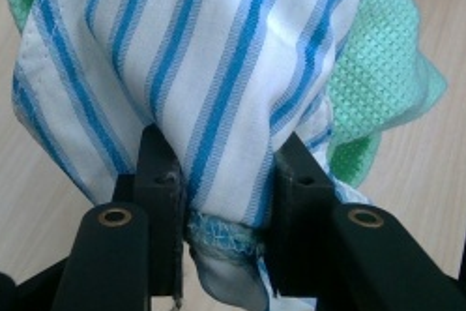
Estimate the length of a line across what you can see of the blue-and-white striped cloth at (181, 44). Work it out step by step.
True size ≈ 6.9 cm
Opposite edges: (28, 18), (330, 71)
Size in the image = √((330 - 28)² + (71 - 18)²) = 307 px
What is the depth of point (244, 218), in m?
0.084
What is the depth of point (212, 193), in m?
0.084
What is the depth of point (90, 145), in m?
0.100
